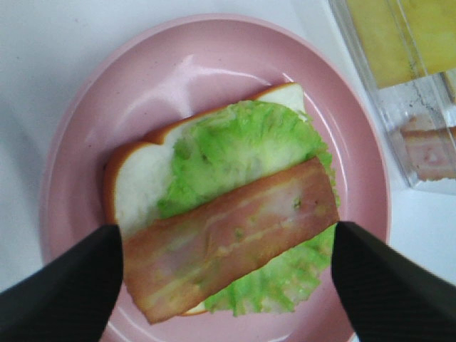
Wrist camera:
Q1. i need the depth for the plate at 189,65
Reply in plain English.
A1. I'd say 7.8in.

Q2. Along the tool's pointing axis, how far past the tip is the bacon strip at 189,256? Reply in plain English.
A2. 1.5in from the fingertips.

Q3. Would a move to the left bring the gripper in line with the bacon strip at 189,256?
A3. Yes

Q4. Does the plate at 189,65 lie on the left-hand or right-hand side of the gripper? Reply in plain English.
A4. Left, as far as I can tell.

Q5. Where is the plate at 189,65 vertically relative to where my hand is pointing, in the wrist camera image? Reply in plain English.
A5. Nudge it 1.9in up.

